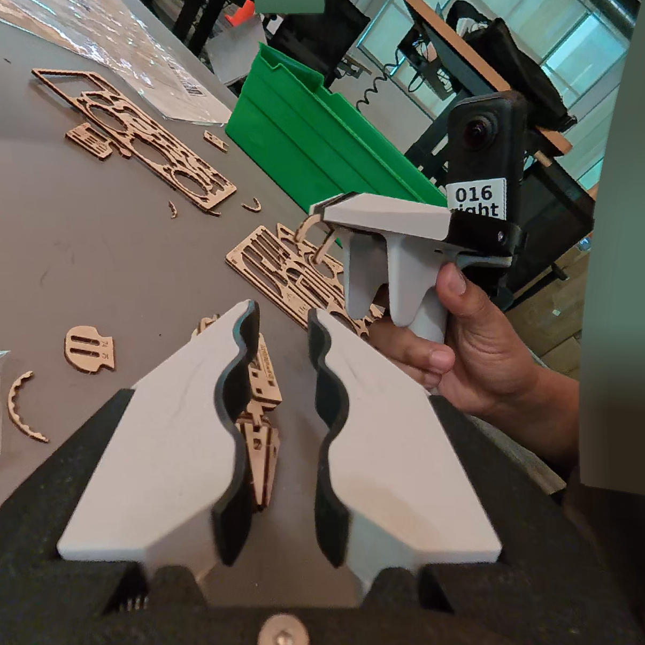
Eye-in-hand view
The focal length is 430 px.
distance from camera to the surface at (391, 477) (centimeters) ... 7.4
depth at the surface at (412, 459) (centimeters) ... 7.8
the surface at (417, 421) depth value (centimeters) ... 8.8
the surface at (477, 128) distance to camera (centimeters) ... 28.5
